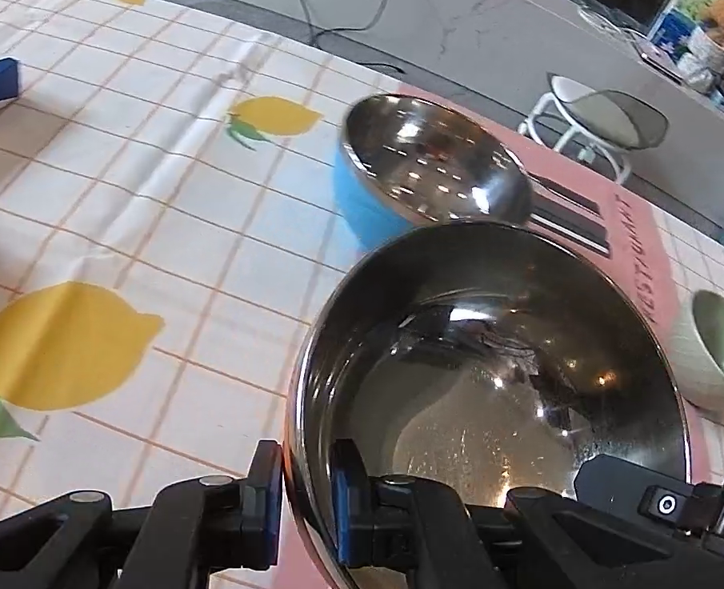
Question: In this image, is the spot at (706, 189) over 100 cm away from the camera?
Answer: Yes.

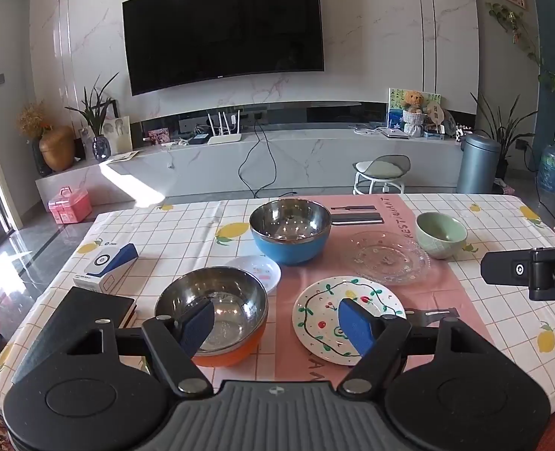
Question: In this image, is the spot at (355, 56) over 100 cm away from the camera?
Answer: Yes.

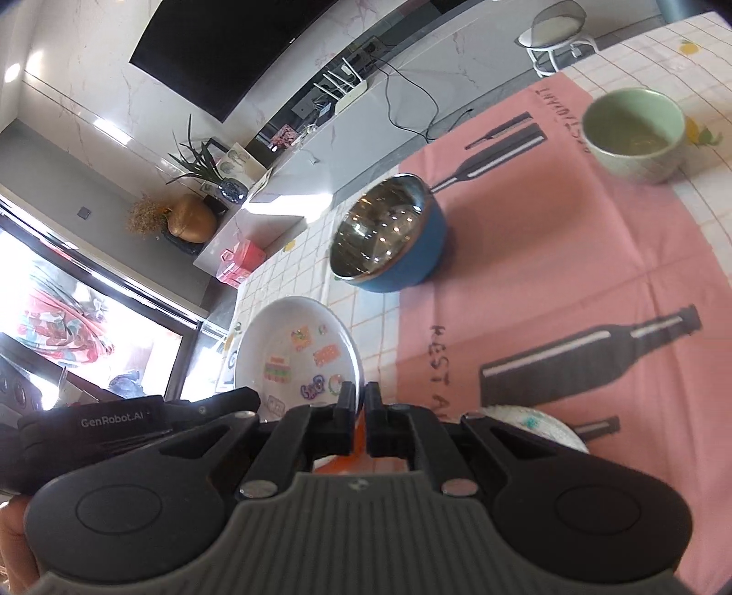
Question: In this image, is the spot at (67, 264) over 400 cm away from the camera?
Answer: No.

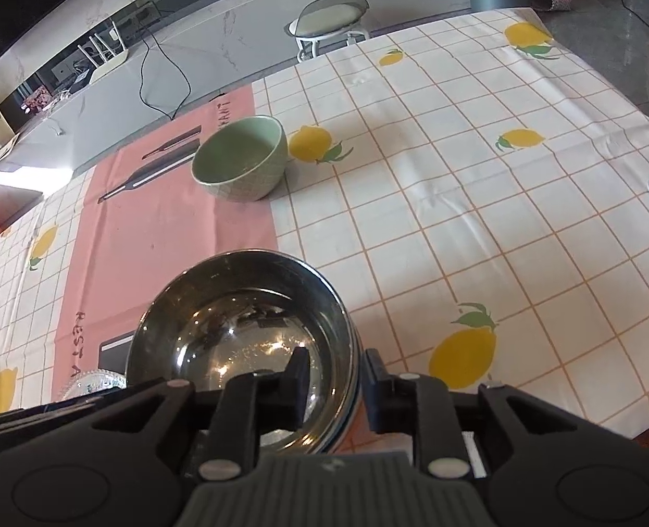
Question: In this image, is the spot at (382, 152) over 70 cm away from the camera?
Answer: No.

